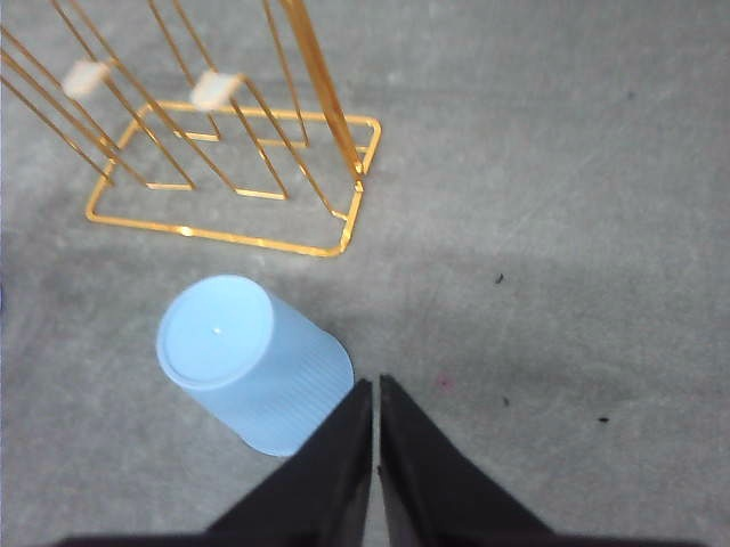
> Please estimate how far the surface at (x=302, y=408) lies from the surface at (x=613, y=112).
30.9 cm
> How far into the scene is the surface at (x=65, y=299), counting from the camera?
39.6 cm
> Let me know the depth of the surface at (x=692, y=447).
27.8 cm
